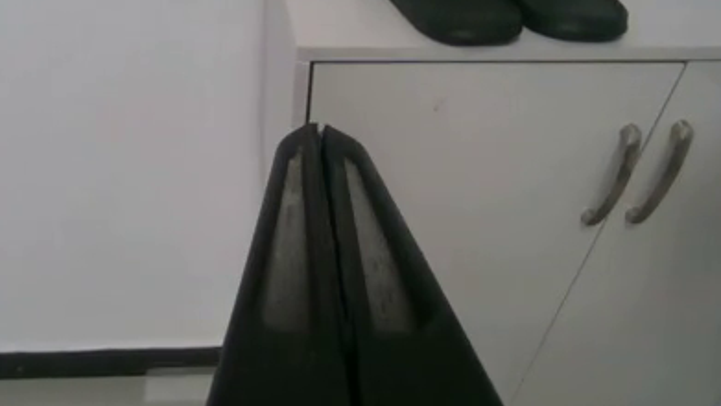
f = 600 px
the spot at pixel x=526, y=375 distance from lens ... 55.2 centimetres
the spot at pixel x=640, y=71 to the spot at pixel x=144, y=310 straight line ... 63.6 centimetres
the spot at pixel x=56, y=290 observed depth ... 70.3 centimetres
distance between the spot at pixel x=543, y=264 and the spot at pixel x=456, y=203 ... 10.3 centimetres
the spot at pixel x=526, y=375 / the spot at pixel x=638, y=159 distance ... 24.4 centimetres
